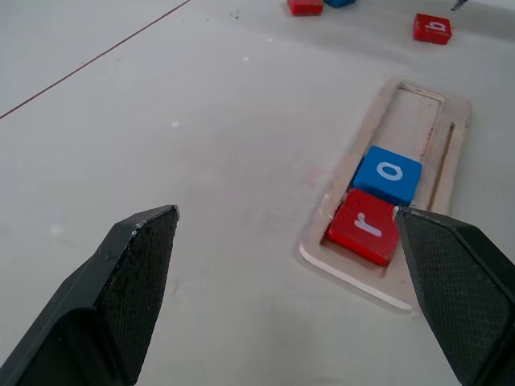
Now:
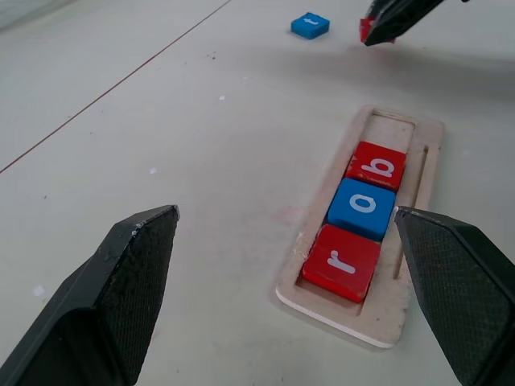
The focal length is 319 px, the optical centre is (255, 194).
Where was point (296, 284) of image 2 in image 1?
[321, 243]
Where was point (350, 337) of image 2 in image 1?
[373, 297]
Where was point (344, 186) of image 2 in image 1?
[371, 154]
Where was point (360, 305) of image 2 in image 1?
[384, 267]
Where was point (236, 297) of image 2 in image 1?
[260, 252]
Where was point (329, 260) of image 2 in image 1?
[356, 222]
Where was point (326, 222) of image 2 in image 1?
[352, 186]
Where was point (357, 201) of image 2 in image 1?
[384, 168]
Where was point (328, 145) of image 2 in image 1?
[354, 114]
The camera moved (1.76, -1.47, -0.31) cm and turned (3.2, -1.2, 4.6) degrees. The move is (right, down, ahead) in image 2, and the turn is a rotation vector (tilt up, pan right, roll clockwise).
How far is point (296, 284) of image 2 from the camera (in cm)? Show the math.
In image 1: (321, 243)
Lens distortion: small
Corrected for the turn = (321, 243) rotated by (-3.2, 1.2, -4.6) degrees = (333, 256)
Shift in x = 333 - 296 = 37 px
Pixels from centre = 333 - 255 = 78 px
Depth = (focal length × move right - pixels from centre × move ahead) / shift = (319 × 1.76 - 78 × (-0.31)) / 37 = (561.44 - (-24.18)) / 37 = 585.62 / 37 = 15.8 cm
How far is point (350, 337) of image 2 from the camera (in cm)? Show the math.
In image 1: (373, 297)
Lens distortion: small
Corrected for the turn = (373, 297) rotated by (-3.2, 1.2, -4.6) degrees = (392, 308)
Shift in x = 392 - 350 = 42 px
Pixels from centre = 392 - 255 = 137 px
Depth = (focal length × move right - pixels from centre × move ahead) / shift = (319 × 1.76 - 137 × (-0.31)) / 42 = (561.44 - (-42.47)) / 42 = 603.91 / 42 = 14.4 cm
